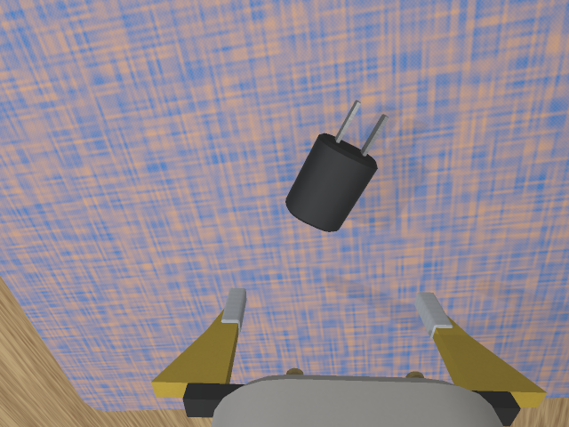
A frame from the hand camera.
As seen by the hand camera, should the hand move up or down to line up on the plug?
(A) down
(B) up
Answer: B
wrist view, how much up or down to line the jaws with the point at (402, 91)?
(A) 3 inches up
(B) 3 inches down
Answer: A
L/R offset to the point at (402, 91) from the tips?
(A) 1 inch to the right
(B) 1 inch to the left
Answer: A
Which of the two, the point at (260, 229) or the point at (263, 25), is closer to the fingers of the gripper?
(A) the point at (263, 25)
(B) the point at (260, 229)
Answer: B
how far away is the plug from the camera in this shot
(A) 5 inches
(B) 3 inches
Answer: A
